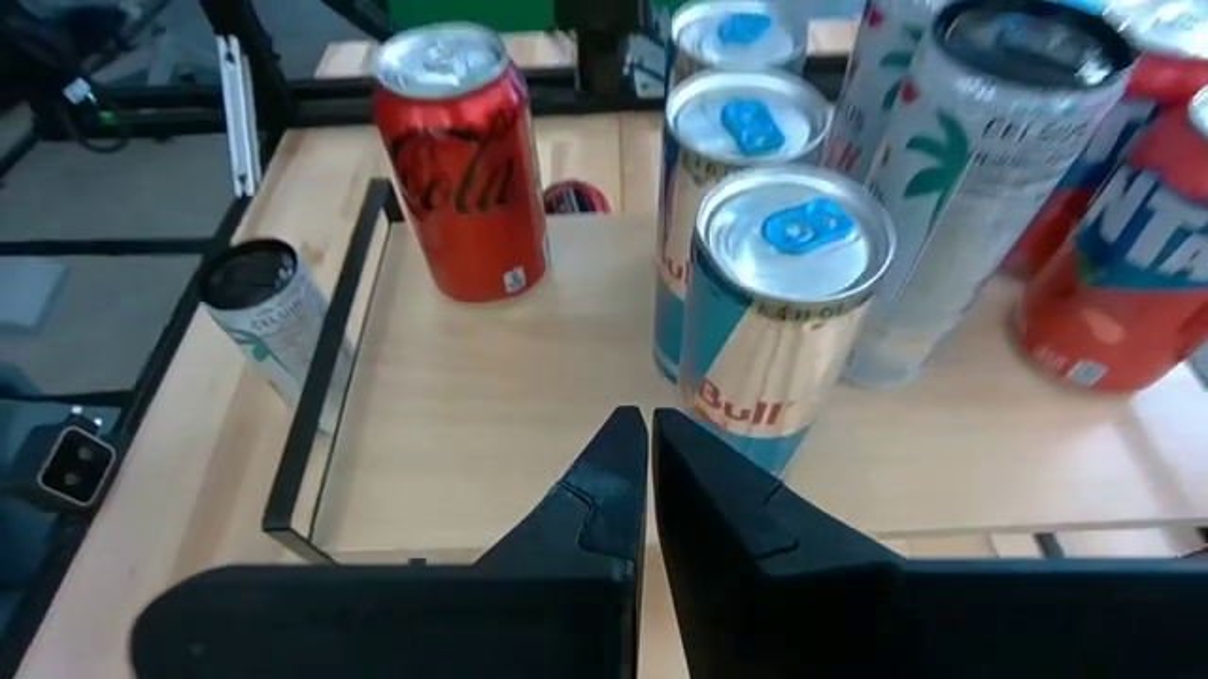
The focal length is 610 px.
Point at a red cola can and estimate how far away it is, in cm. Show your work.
Position in the image: (461, 161)
Edge pixels: (395, 172), (535, 152)
Size in the image = sqrt((535 - 395)^2 + (172 - 152)^2) = 141 px
Physical size ≈ 6.1 cm
Distance = focal length * physical size / size in the image = 610 * 6.1 / 141 = 26.4 cm
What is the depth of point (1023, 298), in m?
0.291
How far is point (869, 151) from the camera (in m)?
0.253
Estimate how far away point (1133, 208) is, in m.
0.221
